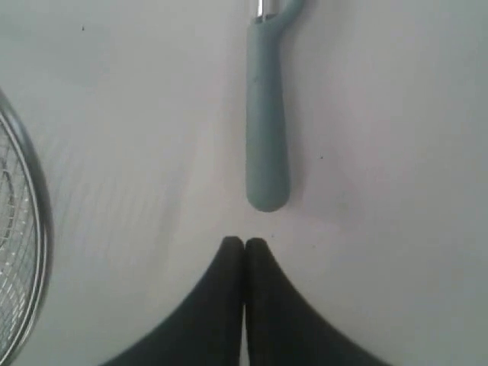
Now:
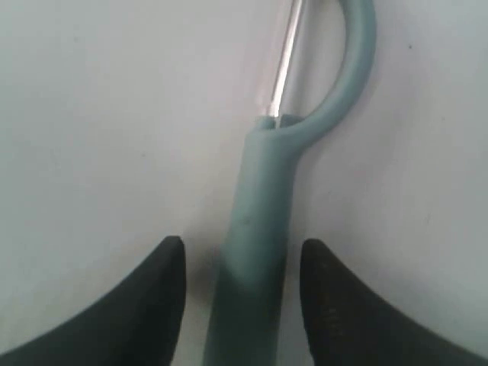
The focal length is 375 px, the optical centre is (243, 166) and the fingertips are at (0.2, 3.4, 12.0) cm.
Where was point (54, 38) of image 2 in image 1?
out of view
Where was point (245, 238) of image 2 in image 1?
[257, 89]
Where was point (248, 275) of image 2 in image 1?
[262, 113]
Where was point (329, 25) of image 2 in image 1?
out of view
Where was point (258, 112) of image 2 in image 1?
[251, 17]
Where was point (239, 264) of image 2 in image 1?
[258, 107]
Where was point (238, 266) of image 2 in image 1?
[258, 109]
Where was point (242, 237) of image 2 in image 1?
[255, 89]
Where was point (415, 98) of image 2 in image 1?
out of view
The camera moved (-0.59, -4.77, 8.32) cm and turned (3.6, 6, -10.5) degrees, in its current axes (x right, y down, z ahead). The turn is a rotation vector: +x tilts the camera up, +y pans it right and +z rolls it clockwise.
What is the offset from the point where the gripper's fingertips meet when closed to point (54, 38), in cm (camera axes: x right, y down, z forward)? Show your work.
In image 1: out of view, so can't triangulate
Estimated depth ≈ 11.4 cm
Right of the camera = (x - centre x) * depth / focal length = (54 - 243) * 11.4 / 375 = -5.7 cm
Down from the camera = (y - centre y) * depth / focal length = (38 - 166) * 11.4 / 375 = -3.9 cm
From the fingertips = (right, down, depth) - fingertips = (-5.7, -3.9, 11.4) - (0.2, 3.4, 12.0) = (-5.9, -7.3, -0.6) cm
Between the fingers? no
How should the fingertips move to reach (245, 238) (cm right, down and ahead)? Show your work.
In image 1: (257, 89)
Lens distortion: small
Corrected for the turn = (257, 89) rotated by (-3.6, -6, 10.5) degrees = (229, 113)
Disparity in y = 113 - 238 = -125 px
Pixels from centre = 113 - 166 = -53 px
Depth = (focal length * move down - pixels from centre * move ahead) / disparity = (375 * (-4.77) - (-53) * 8.32) / (-125) = (-1788.75 - (-440.96)) / (-125) = -1347.79 / (-125) = 10.8 cm
Right of the camera = (x - centre x) * depth / focal length = (245 - 243) * 10.8 / 375 = 0.1 cm
Down from the camera = (y - centre y) * depth / focal length = (238 - 166) * 10.8 / 375 = 2.1 cm
From the fingertips = (right, down, depth) - fingertips = (0.1, 2.1, 10.8) - (0.2, 3.4, 12.0) = (-0.1, -1.3, -1.2) cm
Between the fingers? maybe
